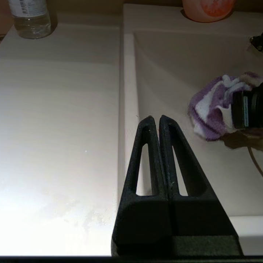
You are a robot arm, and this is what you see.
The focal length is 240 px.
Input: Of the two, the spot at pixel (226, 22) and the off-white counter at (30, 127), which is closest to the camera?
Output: The off-white counter at (30, 127) sits closer.
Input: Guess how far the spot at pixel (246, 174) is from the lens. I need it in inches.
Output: 14.0 in, roughly.
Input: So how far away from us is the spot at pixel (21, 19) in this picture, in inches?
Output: 16.9 in.
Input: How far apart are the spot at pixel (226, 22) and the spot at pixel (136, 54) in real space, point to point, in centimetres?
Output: Just about 21.0 cm.
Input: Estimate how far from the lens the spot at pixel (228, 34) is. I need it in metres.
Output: Maybe 0.405 m.
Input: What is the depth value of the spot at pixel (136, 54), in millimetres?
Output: The depth is 349 mm.
